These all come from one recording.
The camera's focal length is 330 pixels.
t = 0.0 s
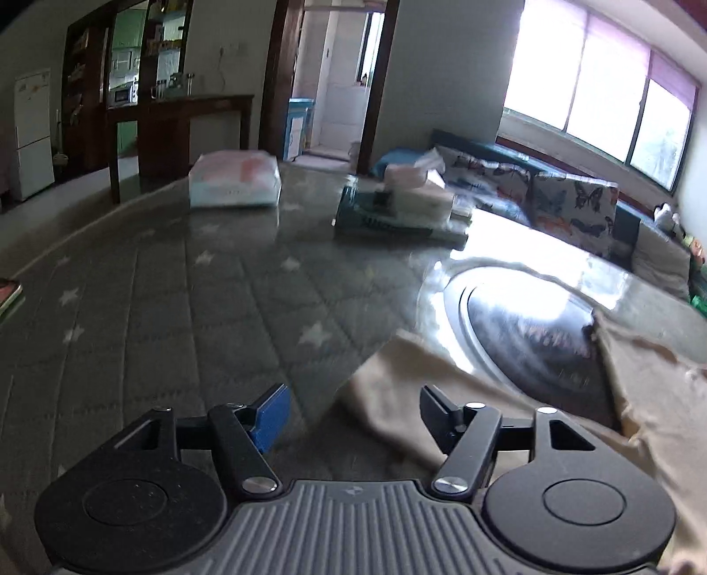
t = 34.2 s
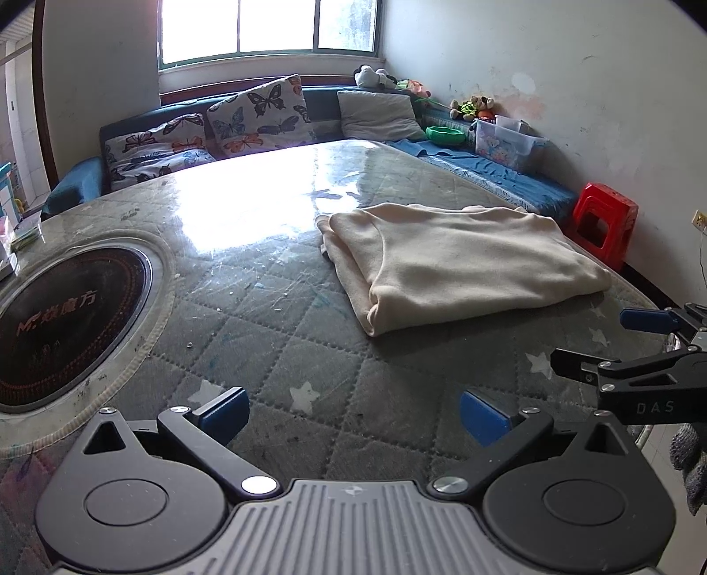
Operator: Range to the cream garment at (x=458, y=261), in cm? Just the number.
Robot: 24
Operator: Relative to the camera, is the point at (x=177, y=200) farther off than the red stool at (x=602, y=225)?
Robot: No
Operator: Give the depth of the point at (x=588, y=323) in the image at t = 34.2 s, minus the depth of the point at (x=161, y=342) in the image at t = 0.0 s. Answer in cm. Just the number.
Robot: 3
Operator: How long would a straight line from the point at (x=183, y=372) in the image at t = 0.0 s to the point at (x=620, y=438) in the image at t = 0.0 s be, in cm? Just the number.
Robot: 32
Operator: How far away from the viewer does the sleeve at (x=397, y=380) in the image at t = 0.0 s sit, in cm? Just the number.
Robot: 19
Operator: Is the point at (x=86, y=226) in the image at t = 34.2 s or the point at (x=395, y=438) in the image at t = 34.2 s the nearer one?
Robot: point at (x=395, y=438) in the image at t = 34.2 s
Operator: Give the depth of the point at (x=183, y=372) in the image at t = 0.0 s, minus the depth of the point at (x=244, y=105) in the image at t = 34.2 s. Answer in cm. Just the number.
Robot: -136
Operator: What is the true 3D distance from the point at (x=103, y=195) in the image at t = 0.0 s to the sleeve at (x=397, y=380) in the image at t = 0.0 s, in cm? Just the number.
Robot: 287
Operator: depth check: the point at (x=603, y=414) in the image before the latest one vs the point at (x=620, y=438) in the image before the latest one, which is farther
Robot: point at (x=603, y=414) in the image before the latest one
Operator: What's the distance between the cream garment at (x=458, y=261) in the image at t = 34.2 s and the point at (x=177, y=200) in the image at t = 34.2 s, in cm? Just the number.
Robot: 36
